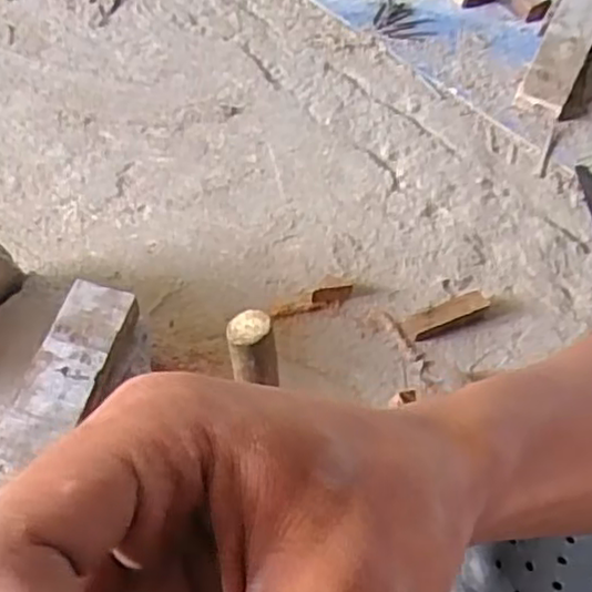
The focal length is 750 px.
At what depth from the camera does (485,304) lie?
0.716 m

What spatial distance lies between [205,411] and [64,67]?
31.44 inches

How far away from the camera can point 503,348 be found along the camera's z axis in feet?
2.321

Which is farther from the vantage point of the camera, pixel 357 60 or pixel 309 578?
pixel 357 60

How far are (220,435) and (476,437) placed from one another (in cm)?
7.6

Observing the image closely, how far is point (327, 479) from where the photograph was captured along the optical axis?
0.467 feet

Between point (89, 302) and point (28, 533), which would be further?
point (89, 302)

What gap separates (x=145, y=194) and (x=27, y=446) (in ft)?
1.086

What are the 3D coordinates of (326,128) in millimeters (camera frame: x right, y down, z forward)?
(31, -178, 841)

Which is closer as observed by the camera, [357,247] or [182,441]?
[182,441]

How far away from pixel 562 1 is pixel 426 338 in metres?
0.468

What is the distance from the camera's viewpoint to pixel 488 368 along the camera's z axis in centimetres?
69.5

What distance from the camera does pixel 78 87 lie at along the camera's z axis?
2.722ft

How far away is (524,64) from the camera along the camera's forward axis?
0.910 m

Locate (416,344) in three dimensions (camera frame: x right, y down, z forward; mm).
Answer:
(110, 47, 695)

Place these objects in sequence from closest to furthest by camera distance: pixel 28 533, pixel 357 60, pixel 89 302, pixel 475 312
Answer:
pixel 28 533, pixel 89 302, pixel 475 312, pixel 357 60

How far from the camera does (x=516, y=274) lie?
75.4cm

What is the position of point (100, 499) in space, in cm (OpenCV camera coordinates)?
(-3.4, 3.6, 12.5)

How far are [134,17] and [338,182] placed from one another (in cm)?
32.8

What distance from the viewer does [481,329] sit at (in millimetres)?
712

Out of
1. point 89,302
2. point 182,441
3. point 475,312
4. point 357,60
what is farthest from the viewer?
point 357,60

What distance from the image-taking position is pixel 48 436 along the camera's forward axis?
1.698 ft

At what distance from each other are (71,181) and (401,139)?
13.96 inches
